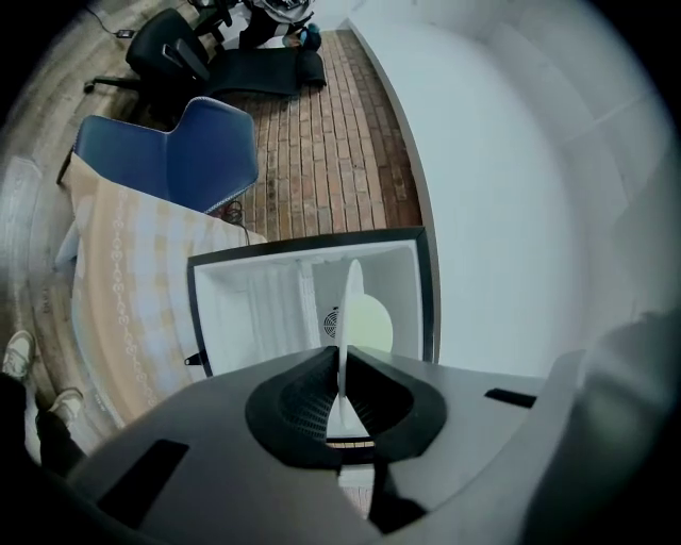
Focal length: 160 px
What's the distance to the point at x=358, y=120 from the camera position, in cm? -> roughly 65.4 cm
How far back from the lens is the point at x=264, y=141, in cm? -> roughly 67.9 cm
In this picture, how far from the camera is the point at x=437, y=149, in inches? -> roughly 19.6 in
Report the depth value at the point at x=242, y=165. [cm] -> roughly 44.7 cm
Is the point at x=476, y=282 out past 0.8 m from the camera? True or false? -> false
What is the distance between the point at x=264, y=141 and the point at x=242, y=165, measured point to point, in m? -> roughly 0.412 m
